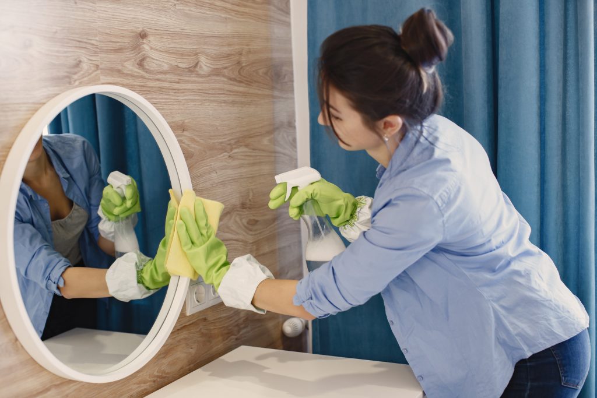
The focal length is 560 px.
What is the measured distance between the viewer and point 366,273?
1001mm

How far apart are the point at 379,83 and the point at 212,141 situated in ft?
1.88

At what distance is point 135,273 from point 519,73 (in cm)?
100

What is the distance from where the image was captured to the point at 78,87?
103cm

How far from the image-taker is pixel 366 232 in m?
1.01

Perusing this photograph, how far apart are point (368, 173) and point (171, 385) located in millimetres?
764

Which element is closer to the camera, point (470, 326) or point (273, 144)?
point (470, 326)

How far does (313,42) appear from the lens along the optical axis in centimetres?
161

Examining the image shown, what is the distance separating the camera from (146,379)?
48.1 inches

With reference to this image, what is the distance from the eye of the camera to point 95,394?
1.10 m

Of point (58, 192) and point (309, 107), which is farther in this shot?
point (309, 107)

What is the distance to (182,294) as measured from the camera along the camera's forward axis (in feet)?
4.12

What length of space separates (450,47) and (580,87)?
1.08 ft

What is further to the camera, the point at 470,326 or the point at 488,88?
the point at 488,88

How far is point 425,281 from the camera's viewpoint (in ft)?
3.62

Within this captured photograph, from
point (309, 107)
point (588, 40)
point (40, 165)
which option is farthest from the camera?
point (309, 107)

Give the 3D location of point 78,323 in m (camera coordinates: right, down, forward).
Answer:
(-0.41, 0.23, 1.05)

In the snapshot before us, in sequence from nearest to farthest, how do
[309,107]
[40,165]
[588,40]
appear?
[40,165]
[588,40]
[309,107]

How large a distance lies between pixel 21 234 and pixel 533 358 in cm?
96

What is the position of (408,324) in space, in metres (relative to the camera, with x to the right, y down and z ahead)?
(0.22, 0.26, 1.14)

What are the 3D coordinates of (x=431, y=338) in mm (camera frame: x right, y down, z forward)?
(267, 282, 1126)

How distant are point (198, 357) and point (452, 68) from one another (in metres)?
0.99

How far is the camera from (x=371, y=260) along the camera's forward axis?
989 mm
